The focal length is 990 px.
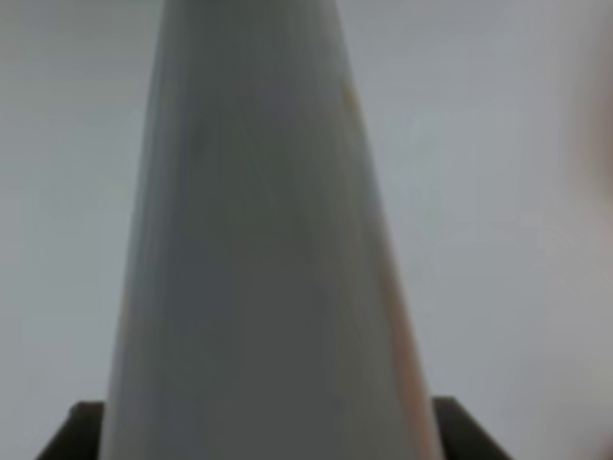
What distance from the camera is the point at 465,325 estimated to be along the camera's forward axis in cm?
28.1

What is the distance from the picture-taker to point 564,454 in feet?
1.01

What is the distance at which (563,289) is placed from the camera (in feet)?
0.92

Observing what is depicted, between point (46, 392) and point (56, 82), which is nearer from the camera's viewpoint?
point (56, 82)

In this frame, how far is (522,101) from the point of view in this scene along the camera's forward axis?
0.820 ft

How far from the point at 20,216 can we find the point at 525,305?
0.14 meters

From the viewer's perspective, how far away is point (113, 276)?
0.847 feet

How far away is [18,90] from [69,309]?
0.06m

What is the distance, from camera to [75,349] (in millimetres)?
267

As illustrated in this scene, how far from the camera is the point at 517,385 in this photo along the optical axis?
11.52 inches

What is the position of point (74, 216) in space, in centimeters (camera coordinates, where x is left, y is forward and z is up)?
(5.9, 24.8, 0.3)

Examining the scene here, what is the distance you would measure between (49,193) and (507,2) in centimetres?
12.1

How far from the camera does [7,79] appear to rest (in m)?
0.23

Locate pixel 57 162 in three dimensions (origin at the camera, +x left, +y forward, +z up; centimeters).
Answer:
(6.1, 24.1, 1.7)

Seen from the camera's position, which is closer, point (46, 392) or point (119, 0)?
point (119, 0)

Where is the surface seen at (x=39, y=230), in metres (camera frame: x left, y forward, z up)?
(0.068, 0.249, 0.000)

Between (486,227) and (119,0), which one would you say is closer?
(119,0)

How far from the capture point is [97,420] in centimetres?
11.0

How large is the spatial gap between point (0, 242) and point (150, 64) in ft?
0.20

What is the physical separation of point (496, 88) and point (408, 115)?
0.073 ft

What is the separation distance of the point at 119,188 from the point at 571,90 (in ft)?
0.38
